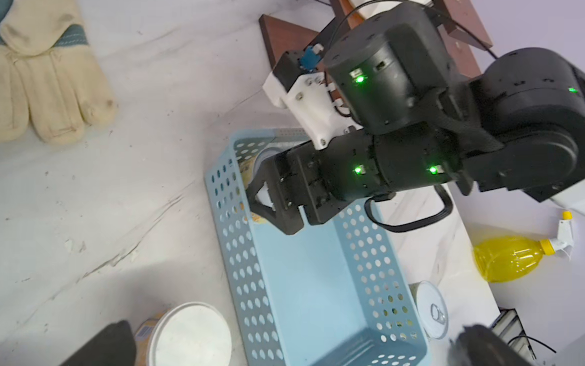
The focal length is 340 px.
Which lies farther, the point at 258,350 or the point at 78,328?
the point at 258,350

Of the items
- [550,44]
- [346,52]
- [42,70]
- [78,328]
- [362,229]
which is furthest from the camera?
[550,44]

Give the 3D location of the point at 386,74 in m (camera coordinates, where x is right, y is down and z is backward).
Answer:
(0.059, -0.065, -0.206)

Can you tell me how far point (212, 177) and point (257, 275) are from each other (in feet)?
0.405

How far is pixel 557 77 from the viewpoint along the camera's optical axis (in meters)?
0.194

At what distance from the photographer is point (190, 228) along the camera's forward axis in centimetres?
38.4

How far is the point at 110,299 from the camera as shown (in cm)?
31.9

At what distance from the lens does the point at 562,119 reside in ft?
0.595

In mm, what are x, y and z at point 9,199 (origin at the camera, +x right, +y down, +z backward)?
(-241, 11, -295)

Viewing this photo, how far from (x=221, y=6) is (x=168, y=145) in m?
0.261

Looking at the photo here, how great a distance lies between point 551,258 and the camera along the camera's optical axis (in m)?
0.714

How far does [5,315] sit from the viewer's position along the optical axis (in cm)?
27.3

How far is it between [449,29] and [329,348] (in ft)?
1.492

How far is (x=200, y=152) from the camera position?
0.421 meters

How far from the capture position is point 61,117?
328 millimetres

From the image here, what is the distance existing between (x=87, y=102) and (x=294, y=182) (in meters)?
0.228

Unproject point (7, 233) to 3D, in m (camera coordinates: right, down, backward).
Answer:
(-0.235, 0.037, -0.288)

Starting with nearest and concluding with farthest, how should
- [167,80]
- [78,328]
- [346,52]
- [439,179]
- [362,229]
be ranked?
1. [346,52]
2. [439,179]
3. [78,328]
4. [167,80]
5. [362,229]

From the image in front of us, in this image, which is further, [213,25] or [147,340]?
[213,25]

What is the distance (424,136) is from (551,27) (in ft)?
2.240

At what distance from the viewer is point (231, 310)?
0.382 m

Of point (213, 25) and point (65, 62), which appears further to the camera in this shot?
point (213, 25)

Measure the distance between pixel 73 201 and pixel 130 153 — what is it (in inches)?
2.79
